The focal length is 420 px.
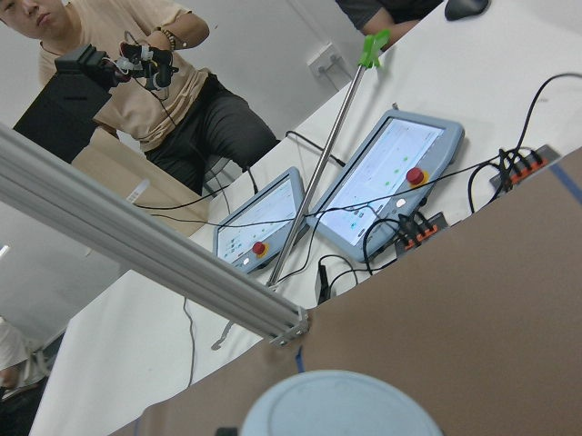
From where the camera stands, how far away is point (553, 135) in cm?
68.3

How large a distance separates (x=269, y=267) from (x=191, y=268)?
1.175ft

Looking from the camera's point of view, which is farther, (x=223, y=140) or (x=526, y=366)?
(x=223, y=140)

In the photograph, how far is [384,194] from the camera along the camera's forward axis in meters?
0.80

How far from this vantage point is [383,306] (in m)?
0.56

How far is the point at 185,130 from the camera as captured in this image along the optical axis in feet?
4.73

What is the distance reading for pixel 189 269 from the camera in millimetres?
540

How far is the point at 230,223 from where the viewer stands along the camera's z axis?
1.06 metres

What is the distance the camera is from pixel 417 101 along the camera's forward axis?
0.97 metres

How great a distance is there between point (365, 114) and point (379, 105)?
0.137 ft

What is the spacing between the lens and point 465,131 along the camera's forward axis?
0.82 m

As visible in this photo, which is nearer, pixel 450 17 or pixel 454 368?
pixel 454 368

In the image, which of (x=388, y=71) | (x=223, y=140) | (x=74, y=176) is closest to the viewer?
(x=74, y=176)

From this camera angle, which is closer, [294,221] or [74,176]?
[74,176]

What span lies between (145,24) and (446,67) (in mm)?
909

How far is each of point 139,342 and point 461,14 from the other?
111.7 centimetres

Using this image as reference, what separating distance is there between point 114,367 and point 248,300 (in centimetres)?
59.9

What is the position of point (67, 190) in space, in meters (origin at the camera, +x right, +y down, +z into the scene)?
(-0.235, -0.028, 0.440)

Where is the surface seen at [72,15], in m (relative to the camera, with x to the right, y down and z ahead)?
(-0.661, -0.605, 1.260)

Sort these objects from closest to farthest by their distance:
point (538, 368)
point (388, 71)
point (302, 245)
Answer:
point (538, 368) < point (302, 245) < point (388, 71)

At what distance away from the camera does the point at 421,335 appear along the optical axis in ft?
1.64

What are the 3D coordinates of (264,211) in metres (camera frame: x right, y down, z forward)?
(-0.068, -0.013, 1.022)

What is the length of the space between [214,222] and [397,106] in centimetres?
56.4
